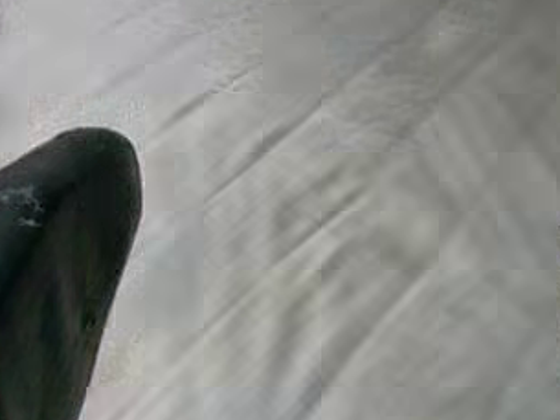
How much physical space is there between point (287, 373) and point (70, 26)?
1.671ft

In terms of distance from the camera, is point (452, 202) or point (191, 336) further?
point (452, 202)

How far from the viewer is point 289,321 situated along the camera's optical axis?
0.525 meters

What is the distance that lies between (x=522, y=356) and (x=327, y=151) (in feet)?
0.829

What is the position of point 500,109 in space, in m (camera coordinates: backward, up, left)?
(-0.727, 0.100, -0.220)

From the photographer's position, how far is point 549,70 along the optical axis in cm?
78.5

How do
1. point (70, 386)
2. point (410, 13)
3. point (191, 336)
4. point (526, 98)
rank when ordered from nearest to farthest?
point (70, 386) → point (191, 336) → point (526, 98) → point (410, 13)

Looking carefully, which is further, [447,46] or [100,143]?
[447,46]

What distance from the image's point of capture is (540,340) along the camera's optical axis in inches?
20.24

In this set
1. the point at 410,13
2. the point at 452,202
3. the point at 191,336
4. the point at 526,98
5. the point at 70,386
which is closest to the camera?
the point at 70,386

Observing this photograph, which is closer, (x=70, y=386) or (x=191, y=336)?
(x=70, y=386)

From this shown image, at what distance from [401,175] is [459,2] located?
361 mm

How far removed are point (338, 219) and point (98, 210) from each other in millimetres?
516

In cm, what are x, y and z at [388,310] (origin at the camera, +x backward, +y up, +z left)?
(-53.3, -7.0, -7.6)

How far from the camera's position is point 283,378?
490 millimetres

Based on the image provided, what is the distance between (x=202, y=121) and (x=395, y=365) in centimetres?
30.8

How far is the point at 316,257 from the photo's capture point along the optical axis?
57.0cm

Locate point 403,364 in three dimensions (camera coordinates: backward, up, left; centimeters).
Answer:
(-49.9, -10.0, -8.1)

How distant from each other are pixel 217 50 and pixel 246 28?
0.058 m

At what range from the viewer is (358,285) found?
55.0 cm

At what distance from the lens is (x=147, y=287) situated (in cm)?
54.5

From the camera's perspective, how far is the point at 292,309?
533 millimetres

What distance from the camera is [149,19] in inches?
33.08
